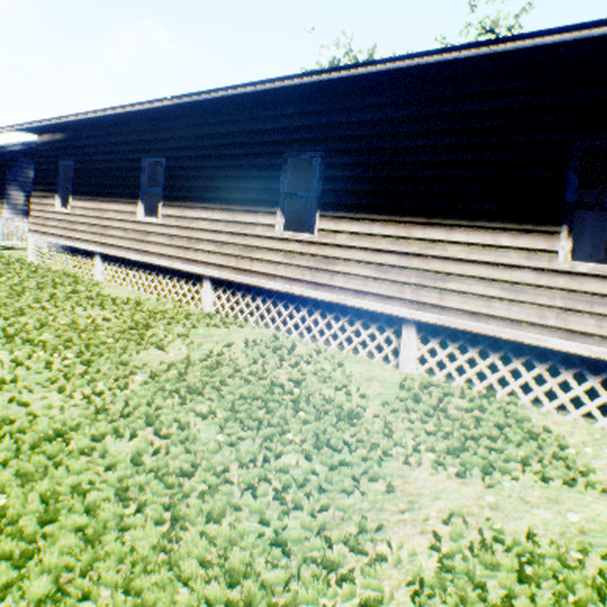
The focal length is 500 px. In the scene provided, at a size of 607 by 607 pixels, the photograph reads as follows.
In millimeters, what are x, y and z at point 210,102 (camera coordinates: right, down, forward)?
(-1871, -4051, 9623)

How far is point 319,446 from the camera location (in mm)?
4875

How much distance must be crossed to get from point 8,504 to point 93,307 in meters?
7.13

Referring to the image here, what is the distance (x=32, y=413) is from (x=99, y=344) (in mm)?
2496

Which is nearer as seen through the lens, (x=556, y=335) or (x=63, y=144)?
(x=556, y=335)

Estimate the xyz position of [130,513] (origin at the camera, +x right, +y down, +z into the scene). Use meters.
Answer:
(-1.17, 1.40, 3.58)

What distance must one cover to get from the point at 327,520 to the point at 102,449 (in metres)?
1.98

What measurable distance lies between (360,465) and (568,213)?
4.10 metres

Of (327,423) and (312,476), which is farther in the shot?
(327,423)

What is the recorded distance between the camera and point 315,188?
13.0 meters

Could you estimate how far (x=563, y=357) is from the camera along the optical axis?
6.44m

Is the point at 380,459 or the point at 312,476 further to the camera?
the point at 380,459

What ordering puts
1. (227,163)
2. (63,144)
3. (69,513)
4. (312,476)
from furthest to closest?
1. (63,144)
2. (227,163)
3. (312,476)
4. (69,513)

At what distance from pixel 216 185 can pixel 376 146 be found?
13.4ft

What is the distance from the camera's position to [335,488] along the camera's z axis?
166 inches

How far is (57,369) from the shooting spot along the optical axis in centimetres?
640

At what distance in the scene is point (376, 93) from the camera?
788 cm

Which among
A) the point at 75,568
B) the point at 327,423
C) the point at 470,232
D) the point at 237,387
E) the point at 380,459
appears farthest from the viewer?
the point at 470,232

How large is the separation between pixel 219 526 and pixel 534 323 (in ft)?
15.9

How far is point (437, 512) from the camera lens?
399 centimetres

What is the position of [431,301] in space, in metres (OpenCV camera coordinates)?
(1.89, -0.07, 7.48)

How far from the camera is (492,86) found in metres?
6.66

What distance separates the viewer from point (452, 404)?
6.46 metres
